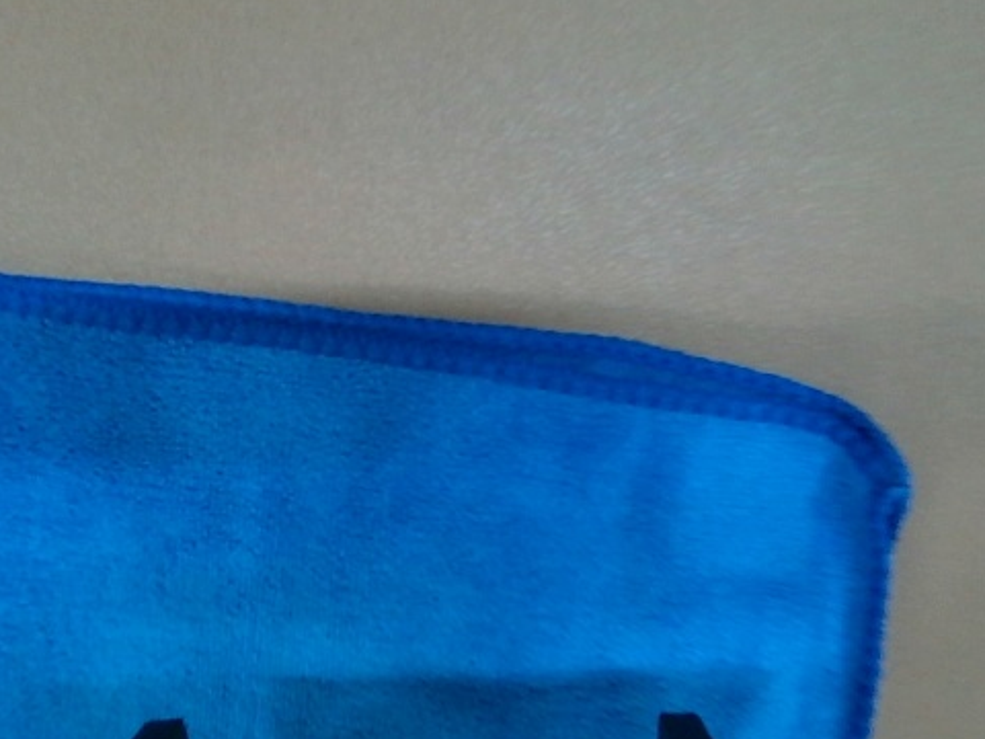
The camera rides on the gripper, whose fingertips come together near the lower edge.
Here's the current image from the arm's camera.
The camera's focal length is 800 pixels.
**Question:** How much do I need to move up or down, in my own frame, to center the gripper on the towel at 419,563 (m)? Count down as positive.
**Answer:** -0.037

